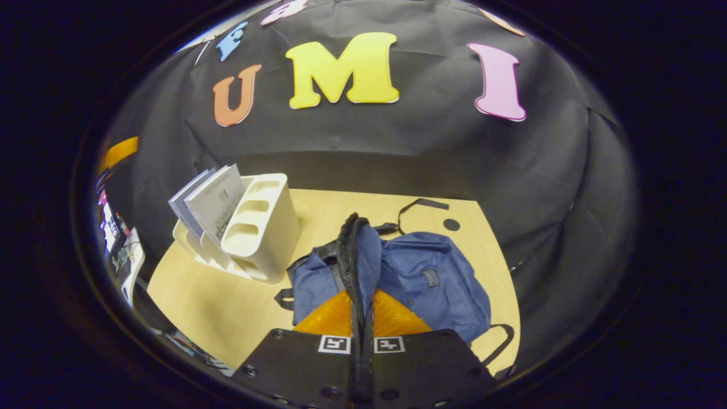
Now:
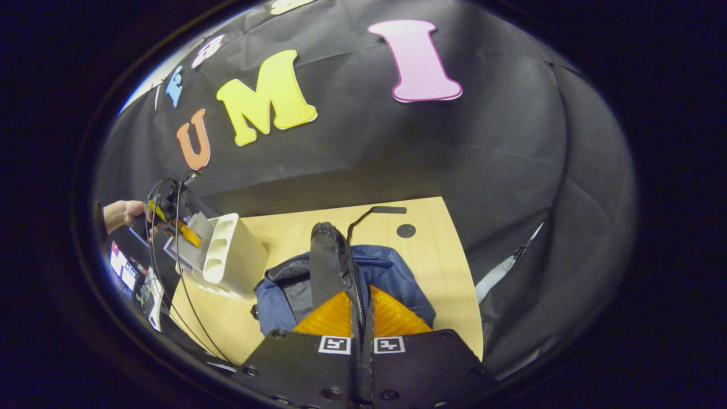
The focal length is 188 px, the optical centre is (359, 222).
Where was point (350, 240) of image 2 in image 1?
[398, 226]
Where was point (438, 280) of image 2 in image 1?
[483, 271]
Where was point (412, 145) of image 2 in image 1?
[472, 149]
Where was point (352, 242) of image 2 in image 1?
[401, 227]
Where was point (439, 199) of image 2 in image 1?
[475, 203]
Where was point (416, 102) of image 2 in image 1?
[490, 115]
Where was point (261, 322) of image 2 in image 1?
[296, 310]
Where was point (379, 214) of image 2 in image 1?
[424, 206]
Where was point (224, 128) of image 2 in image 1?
[281, 87]
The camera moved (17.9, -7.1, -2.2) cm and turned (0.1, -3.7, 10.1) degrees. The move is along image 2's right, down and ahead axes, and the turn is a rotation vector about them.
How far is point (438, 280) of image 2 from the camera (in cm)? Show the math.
Same point in image 1: (483, 271)
Lens distortion: too large to triangulate
Depth ≈ 38.5 cm
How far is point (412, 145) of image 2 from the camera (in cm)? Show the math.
Same point in image 1: (472, 149)
Lens distortion: too large to triangulate
Depth ≈ 44.9 cm
